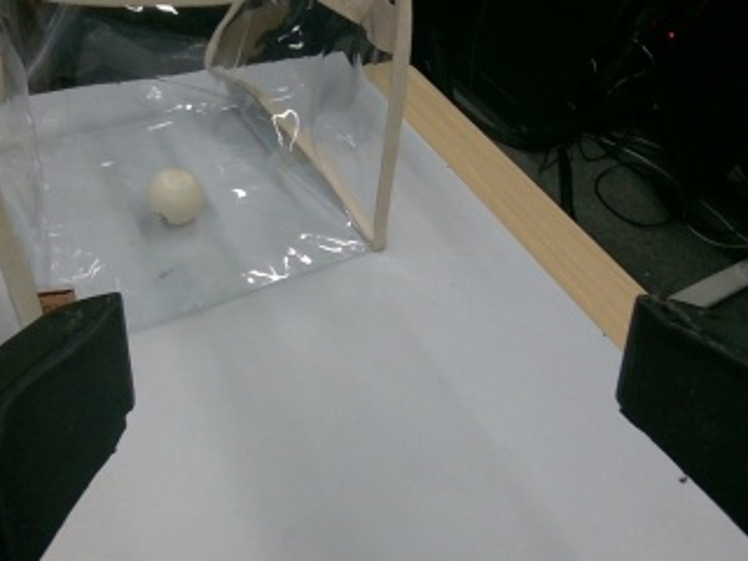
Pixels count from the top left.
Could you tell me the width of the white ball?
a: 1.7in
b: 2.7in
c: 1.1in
a: 1.7in
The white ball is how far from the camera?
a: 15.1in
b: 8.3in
a: 15.1in
